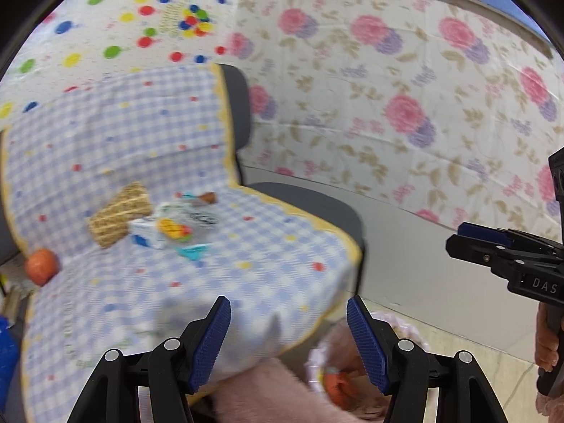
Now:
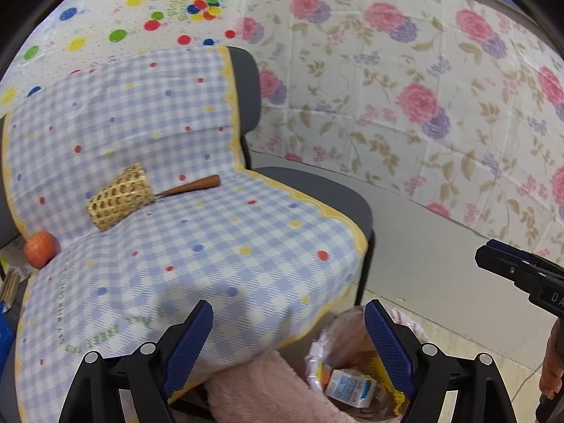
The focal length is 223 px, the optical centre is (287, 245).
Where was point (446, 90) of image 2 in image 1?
[431, 99]
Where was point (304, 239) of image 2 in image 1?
[300, 251]
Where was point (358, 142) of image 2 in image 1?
[347, 154]
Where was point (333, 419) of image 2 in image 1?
[333, 417]
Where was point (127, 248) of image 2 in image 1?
[130, 265]
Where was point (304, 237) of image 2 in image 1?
[300, 250]
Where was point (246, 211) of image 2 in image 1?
[243, 227]
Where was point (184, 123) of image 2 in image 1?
[179, 142]
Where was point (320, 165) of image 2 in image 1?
[311, 178]
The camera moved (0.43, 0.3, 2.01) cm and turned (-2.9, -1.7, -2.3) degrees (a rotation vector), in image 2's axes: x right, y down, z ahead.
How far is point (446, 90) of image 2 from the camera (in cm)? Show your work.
In image 1: (431, 99)
Lens distortion: too large to triangulate
Depth: about 33.5 cm
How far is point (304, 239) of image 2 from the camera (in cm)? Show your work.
In image 1: (300, 251)
Lens distortion: small
Corrected for the turn = (300, 251) rotated by (2.9, 1.7, 2.3) degrees = (307, 240)
Shift in x = 307 - 304 = 3 px, too small to triangulate
Depth: about 29.6 cm
